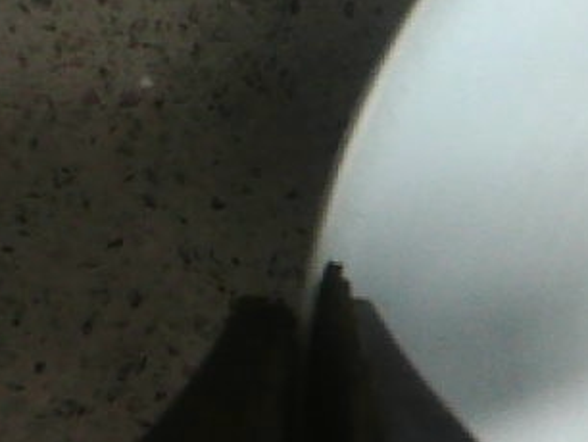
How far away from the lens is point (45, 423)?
16.0 centimetres

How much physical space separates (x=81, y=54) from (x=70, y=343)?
0.158 ft

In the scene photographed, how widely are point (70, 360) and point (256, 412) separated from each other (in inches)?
3.02

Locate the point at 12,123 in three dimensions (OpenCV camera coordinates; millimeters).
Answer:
(-46, -16, 154)

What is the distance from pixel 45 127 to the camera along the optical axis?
156 millimetres

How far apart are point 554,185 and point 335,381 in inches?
2.68

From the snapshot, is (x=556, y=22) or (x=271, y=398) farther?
(x=556, y=22)

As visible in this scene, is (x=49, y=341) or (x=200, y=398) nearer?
(x=200, y=398)

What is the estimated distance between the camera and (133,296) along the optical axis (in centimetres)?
16.2

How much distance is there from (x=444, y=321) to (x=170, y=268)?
0.05 m

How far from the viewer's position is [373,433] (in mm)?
87

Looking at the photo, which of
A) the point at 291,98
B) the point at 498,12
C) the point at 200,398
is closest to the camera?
the point at 200,398

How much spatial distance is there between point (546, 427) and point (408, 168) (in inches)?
2.11

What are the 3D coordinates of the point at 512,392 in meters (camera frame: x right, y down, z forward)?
(0.036, 0.028, 0.159)

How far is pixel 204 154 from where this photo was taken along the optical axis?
163 millimetres

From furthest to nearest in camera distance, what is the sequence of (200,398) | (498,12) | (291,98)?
1. (291,98)
2. (498,12)
3. (200,398)

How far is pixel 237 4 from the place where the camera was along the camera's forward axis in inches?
6.37

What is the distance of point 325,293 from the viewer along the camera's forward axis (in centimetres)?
12.5

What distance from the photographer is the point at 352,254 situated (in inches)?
5.63

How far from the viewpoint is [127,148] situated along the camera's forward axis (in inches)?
6.28

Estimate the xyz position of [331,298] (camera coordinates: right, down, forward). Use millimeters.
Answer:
(5, 10, 122)

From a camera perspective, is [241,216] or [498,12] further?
[241,216]
